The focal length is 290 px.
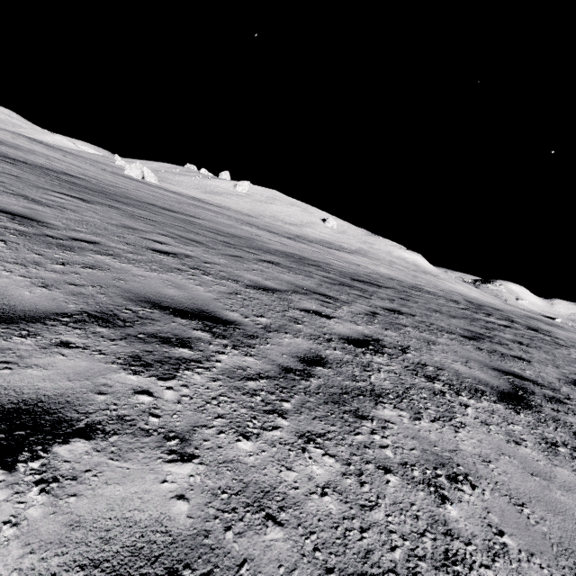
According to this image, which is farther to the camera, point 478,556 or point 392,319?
point 392,319

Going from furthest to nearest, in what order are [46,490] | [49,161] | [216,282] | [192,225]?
1. [49,161]
2. [192,225]
3. [216,282]
4. [46,490]

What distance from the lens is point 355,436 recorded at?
1.99 meters

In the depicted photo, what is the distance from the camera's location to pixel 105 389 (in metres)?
1.66

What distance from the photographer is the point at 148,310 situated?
9.39 ft

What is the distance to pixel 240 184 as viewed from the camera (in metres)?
73.5

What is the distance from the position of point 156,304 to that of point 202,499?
2251mm

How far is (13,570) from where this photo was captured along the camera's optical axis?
84 cm

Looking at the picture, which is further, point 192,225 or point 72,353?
point 192,225

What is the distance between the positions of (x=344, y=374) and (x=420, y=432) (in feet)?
2.72

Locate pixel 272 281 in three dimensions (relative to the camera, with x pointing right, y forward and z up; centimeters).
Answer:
(-35, 646, 15)

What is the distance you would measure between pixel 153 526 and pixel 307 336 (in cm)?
275

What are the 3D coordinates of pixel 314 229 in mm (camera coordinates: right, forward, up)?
(5929, 64312, 13164)

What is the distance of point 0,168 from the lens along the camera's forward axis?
997 centimetres

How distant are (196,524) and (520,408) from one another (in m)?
4.24

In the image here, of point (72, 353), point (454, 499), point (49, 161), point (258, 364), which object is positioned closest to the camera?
point (454, 499)

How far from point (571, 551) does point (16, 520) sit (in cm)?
269

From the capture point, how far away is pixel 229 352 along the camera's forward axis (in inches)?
102

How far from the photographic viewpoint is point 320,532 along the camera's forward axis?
1257 mm

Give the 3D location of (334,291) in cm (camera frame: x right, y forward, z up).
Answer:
(128, 795, -9)

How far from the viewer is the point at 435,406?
2.91 m

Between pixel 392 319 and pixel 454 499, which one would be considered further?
pixel 392 319

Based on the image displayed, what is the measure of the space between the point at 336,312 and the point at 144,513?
4646mm
